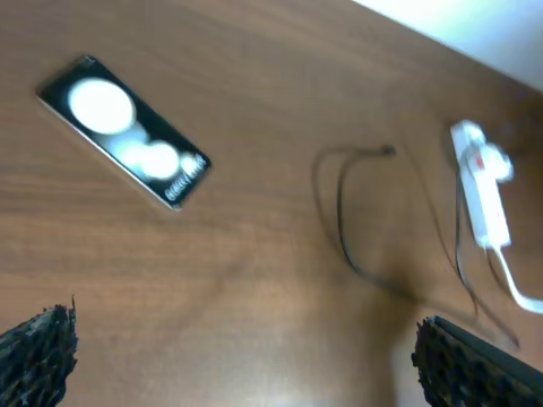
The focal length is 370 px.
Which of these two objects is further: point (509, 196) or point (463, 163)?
point (509, 196)

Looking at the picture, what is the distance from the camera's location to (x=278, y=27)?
51.4cm

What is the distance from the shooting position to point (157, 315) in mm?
321

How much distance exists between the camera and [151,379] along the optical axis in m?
0.30

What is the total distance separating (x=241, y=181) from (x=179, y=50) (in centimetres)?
16.8

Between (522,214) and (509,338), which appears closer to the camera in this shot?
(509,338)

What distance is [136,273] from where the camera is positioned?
322 millimetres

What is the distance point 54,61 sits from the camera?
0.34 m

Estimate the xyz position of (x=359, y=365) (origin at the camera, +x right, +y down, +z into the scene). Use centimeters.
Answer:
(9.8, 18.3, 41.6)

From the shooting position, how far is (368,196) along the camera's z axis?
50.4 cm

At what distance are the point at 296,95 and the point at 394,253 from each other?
24.7 cm

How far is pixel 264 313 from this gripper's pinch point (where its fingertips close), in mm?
290

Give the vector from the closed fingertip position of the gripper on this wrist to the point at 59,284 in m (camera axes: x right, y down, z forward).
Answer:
(-0.167, 0.032, 0.193)

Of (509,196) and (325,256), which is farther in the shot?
(509,196)

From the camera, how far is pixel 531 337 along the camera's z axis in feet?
1.98

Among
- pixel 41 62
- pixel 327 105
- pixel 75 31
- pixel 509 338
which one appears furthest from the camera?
pixel 509 338

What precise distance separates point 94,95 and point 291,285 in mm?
278

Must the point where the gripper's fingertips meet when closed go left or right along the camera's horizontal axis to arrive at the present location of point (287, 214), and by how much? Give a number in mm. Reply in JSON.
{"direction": "right", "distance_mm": 24}

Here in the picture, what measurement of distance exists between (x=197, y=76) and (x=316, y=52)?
0.21 m

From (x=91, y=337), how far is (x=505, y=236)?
609 mm

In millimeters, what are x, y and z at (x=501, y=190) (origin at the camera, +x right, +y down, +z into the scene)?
(421, -24, 691)

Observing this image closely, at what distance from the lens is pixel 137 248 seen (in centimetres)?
32.8

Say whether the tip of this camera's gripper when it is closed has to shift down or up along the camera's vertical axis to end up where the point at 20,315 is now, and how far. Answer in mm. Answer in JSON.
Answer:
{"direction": "down", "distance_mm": 52}

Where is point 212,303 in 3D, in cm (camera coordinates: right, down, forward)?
(-5.7, 9.6, 34.9)

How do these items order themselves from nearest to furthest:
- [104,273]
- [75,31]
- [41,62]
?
[104,273], [41,62], [75,31]

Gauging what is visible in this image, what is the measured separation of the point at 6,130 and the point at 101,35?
14.2 cm

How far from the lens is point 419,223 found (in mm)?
542
